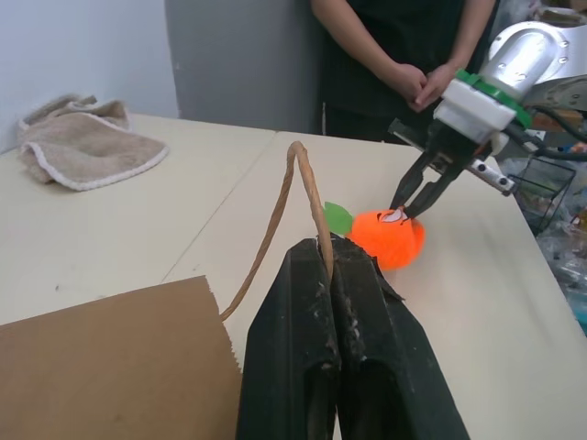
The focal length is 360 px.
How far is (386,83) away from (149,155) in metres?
0.574

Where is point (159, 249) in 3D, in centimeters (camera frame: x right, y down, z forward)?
(-14.7, 3.1, 39.4)

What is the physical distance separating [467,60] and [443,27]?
96mm

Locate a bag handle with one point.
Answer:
(298, 174)

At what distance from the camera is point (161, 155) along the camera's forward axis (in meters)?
0.563

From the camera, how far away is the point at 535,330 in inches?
12.39

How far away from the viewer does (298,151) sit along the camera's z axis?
0.313 feet

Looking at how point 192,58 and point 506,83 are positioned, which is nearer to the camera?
point 506,83

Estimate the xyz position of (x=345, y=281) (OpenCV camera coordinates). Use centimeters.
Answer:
(1.0, 1.1, 6.8)

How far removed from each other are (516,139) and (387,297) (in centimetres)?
27.1

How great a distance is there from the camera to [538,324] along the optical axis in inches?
12.61

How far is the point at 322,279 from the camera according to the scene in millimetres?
68

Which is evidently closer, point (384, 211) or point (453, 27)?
point (384, 211)

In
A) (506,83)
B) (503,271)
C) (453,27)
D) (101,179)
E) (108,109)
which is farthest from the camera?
(453,27)

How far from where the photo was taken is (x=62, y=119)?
1.818ft

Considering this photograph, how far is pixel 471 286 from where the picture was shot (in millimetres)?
357

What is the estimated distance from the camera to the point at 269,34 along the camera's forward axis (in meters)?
0.870
